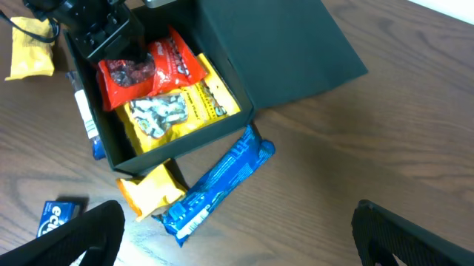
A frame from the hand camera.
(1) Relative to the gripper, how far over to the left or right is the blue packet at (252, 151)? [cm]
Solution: right: 2.2
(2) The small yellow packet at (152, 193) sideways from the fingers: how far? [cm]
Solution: left: 10.6
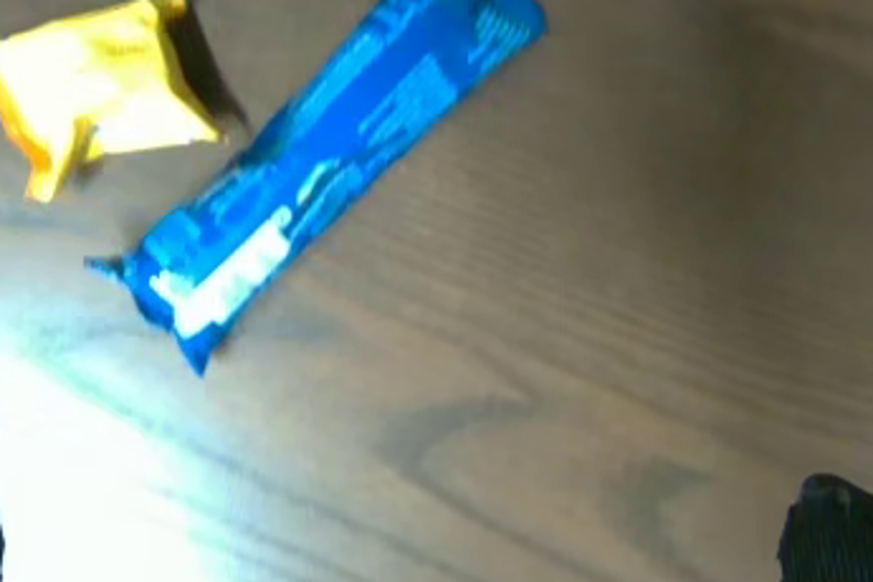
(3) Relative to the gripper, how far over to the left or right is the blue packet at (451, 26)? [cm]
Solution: right: 2.3
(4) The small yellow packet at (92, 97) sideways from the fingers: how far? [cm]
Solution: left: 10.2
